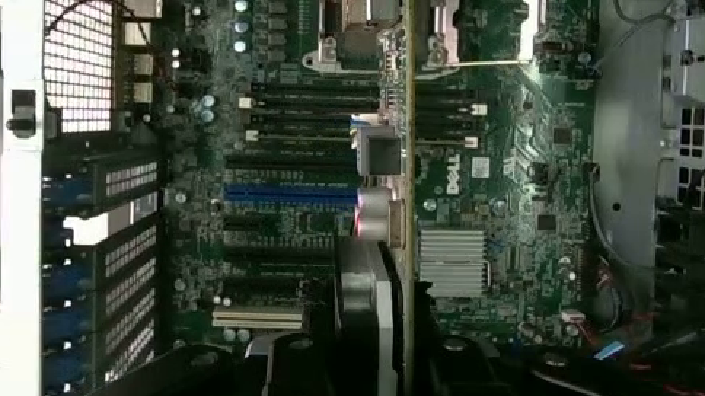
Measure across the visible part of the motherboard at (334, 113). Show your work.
Real size ≈ 29.6 cm
Edges: (142, 118), (592, 107)
Apparent size = √((592 - 142)² + (118 - 107)²) = 450 px
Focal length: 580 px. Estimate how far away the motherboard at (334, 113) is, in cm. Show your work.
Depth = focal length · real size / apparent size = 580 · 29.6 / 450 = 38.2 cm
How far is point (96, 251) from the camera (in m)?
0.276
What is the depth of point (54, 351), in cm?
26.3
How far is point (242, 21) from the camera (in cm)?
37.7
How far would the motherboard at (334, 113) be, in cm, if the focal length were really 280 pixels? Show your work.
Depth = focal length · real size / apparent size = 280 · 29.6 / 450 = 18.4 cm
